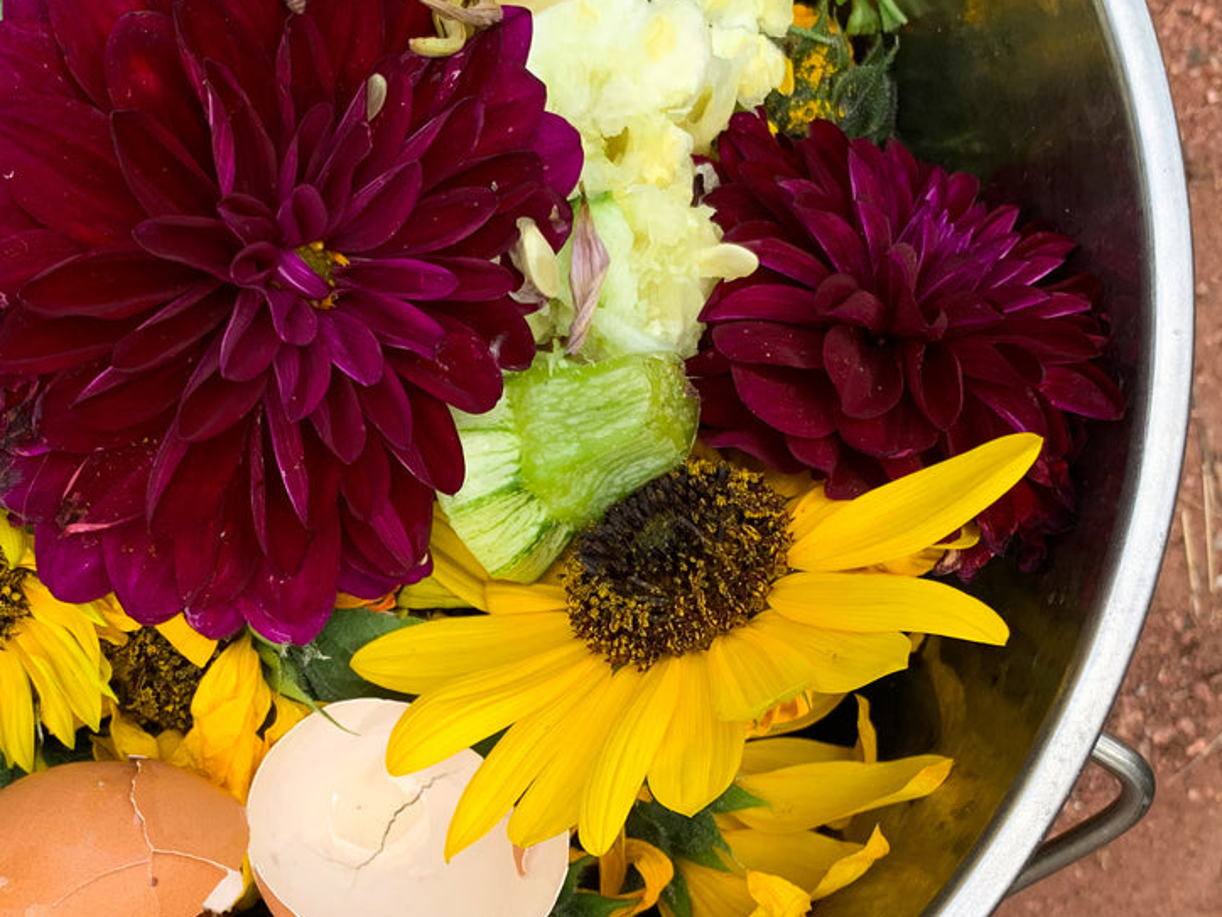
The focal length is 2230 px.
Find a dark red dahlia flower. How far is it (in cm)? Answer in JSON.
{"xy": [227, 252], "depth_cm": 26.9}
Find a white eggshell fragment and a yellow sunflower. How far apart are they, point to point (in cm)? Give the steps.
White eggshell fragment: at (389, 855), depth ≈ 32.4 cm
Yellow sunflower: at (679, 640), depth ≈ 31.6 cm
Gap across the image ≈ 5.2 cm
Depth gap = 32.4 - 31.6 = 0.8 cm
Straight-line distance = sqrt(gap across the image^2 + depth gap^2) = sqrt(5.2^2 + 0.8^2) = 5.3 cm
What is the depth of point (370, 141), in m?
0.27
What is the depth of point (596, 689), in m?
0.32
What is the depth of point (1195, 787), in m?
0.53
